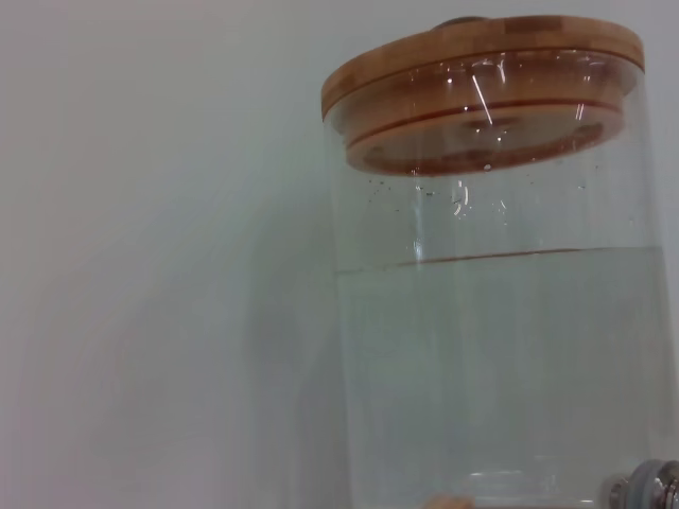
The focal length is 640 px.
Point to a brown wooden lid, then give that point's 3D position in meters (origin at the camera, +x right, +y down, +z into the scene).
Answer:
[483,90], at (0.059, -0.065, 0.253)

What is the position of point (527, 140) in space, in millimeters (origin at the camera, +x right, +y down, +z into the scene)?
(81, -49, 271)

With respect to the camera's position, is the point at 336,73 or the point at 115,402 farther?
the point at 115,402

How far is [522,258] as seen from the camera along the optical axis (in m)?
0.249

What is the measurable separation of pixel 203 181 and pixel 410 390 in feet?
0.642

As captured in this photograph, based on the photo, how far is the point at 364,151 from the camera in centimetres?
29.4

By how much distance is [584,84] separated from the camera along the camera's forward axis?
257mm

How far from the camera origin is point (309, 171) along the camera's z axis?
16.06 inches

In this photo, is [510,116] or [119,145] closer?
[510,116]

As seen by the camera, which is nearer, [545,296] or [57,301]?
[545,296]

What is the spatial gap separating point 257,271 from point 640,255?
29.4 cm

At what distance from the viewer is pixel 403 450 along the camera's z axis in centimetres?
26.2

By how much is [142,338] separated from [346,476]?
0.148 metres

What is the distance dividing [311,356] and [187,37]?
0.693 ft

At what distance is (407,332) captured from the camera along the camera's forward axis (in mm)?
264

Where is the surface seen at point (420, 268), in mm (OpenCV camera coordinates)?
(36, 4, 261)

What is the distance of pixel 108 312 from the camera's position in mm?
370

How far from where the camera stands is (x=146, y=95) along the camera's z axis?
0.389 metres
